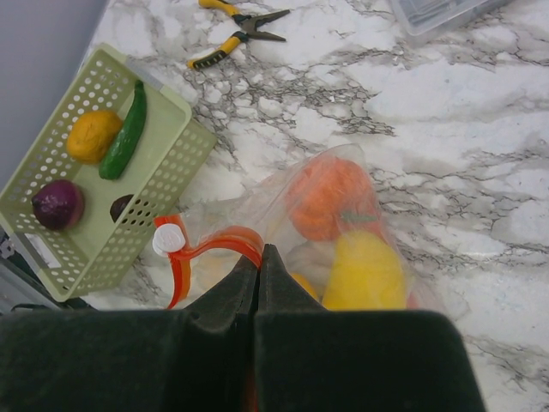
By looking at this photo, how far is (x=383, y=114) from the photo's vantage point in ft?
1.293

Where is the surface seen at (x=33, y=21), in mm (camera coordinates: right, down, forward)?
(-403, -308, 553)

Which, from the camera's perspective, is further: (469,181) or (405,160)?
(405,160)

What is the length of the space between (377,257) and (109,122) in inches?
16.77

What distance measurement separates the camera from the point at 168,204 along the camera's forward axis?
46.3cm

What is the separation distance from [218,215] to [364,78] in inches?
9.84

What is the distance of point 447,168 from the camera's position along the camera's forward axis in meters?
0.362

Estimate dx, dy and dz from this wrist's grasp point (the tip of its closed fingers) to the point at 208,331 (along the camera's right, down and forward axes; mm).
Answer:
(-3, -4, -107)

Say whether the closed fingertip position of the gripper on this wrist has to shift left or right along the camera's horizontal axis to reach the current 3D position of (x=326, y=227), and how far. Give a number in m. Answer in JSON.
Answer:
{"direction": "right", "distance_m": 0.049}

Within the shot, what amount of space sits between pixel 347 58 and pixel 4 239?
0.668m

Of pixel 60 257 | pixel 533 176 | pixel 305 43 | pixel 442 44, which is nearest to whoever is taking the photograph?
pixel 533 176

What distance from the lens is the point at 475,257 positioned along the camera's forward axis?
13.41 inches

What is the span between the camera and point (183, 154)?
424 mm

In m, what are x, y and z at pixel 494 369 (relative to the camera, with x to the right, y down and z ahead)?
(0.210, 0.156, 0.321)

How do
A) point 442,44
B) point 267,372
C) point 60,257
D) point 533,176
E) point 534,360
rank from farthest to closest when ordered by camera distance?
point 60,257, point 442,44, point 533,176, point 534,360, point 267,372

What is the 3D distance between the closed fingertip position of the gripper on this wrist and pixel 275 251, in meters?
0.018

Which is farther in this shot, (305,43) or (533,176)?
(305,43)

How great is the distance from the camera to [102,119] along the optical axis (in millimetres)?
482

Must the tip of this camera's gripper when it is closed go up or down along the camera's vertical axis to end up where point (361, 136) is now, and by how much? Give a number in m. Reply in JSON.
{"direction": "up", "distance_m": 0.104}

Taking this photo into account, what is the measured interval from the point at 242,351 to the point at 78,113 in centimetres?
55.1

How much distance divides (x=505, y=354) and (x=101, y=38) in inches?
28.92

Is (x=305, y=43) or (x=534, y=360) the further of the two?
(x=305, y=43)

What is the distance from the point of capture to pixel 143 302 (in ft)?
1.546

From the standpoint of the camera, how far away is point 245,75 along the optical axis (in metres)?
0.468

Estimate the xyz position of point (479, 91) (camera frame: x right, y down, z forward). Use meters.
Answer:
(0.220, -0.127, 0.362)

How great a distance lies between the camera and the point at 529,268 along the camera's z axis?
323 millimetres

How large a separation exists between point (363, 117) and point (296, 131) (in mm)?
84
